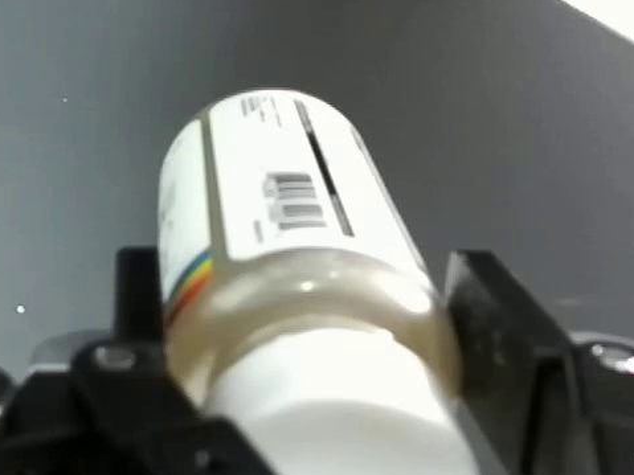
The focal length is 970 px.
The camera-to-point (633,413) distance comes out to 4.8 in.
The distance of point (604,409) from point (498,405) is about 1.3 in.
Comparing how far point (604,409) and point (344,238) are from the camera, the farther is point (344,238).
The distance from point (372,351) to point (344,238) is 0.9 in.
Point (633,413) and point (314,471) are 1.6 in apart.
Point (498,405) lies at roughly 6.0 in from the camera.
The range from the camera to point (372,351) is 5.6 in.
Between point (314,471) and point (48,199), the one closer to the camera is point (314,471).
